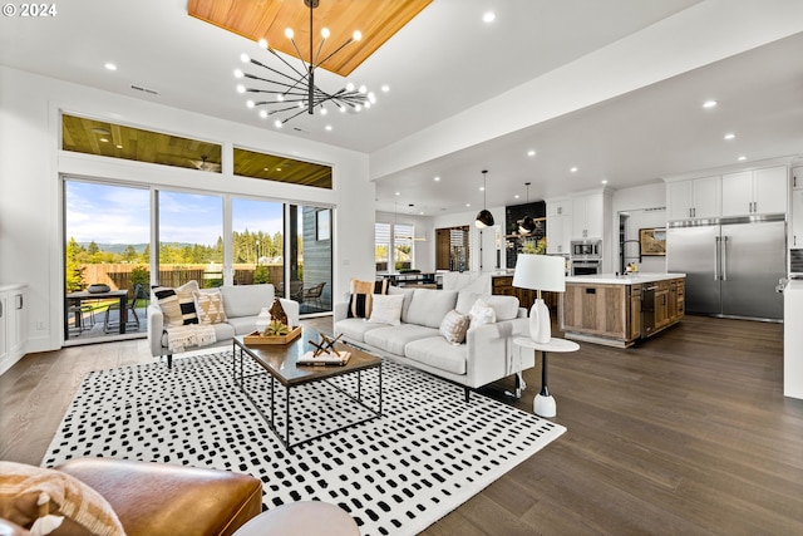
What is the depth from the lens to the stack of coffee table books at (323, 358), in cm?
250.2
